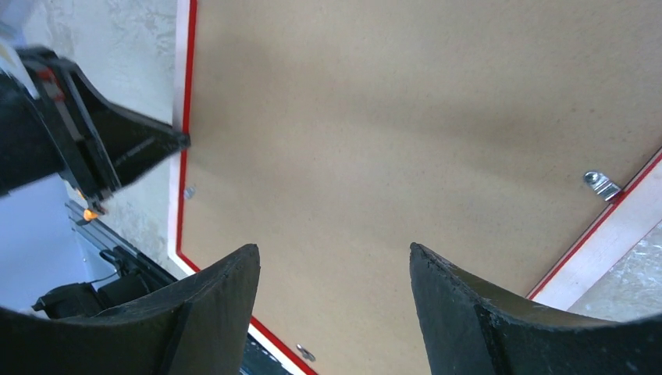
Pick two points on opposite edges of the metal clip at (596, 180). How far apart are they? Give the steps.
Real size ≈ 1.8 cm
Edges: (587, 172), (615, 197)
Size in pixels = √((615 − 587)² + (197 − 172)²) = 38 px
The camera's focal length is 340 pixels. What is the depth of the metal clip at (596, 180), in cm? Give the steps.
Depth = focal length × real size / size in pixels = 340 × 1.8 / 38 = 16.1 cm
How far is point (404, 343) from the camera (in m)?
0.259
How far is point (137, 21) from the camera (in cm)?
35.2
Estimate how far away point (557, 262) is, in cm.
19.0
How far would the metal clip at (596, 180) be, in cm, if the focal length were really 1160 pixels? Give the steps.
Depth = focal length × real size / size in pixels = 1160 × 1.8 / 38 = 54.9 cm
